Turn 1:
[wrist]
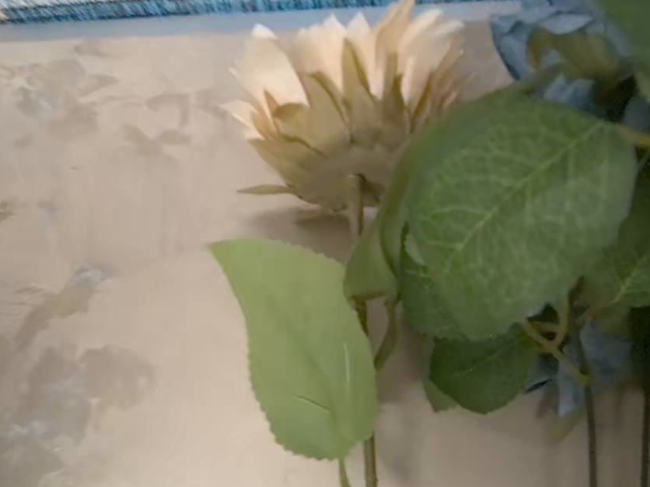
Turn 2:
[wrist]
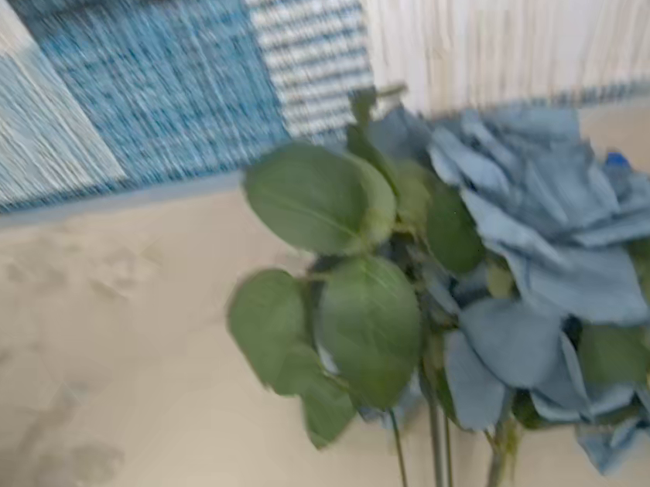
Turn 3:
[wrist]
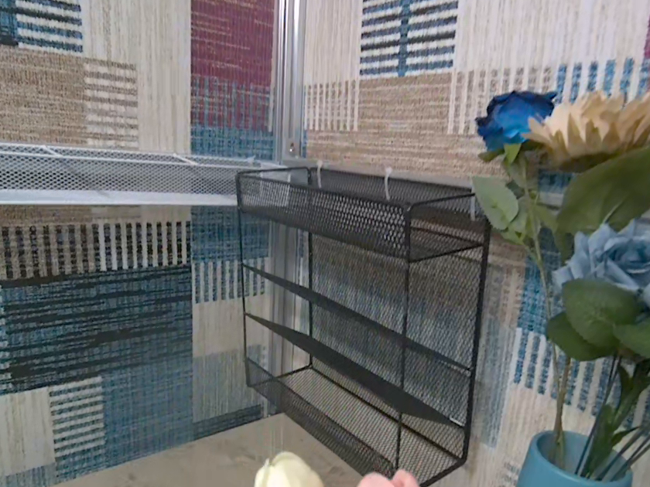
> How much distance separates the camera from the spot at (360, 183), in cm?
69.7cm from the camera.
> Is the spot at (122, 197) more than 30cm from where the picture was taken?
Yes.
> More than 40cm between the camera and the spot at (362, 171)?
Yes.
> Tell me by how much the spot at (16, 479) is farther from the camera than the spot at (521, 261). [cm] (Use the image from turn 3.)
Close to 11.3cm.
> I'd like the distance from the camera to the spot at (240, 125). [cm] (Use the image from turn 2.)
It's 40.7cm away.
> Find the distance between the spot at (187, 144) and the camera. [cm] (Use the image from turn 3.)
Roughly 77.9cm from the viewpoint.
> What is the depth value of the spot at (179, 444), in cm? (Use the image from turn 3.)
Approximately 83.7cm.
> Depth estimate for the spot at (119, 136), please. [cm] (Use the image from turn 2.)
Somewhere near 41.4cm.
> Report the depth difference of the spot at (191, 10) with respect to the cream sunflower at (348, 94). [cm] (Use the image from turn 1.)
by 16.6cm
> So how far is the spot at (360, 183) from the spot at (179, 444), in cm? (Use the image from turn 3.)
approx 50.1cm
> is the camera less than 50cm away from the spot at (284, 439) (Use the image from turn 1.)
Yes.
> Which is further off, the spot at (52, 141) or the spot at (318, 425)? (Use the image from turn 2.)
That's the spot at (52, 141).
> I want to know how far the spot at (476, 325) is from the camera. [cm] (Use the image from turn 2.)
Maybe 20.8cm.
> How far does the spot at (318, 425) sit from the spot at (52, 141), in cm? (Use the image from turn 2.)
It comes to 30.5cm.
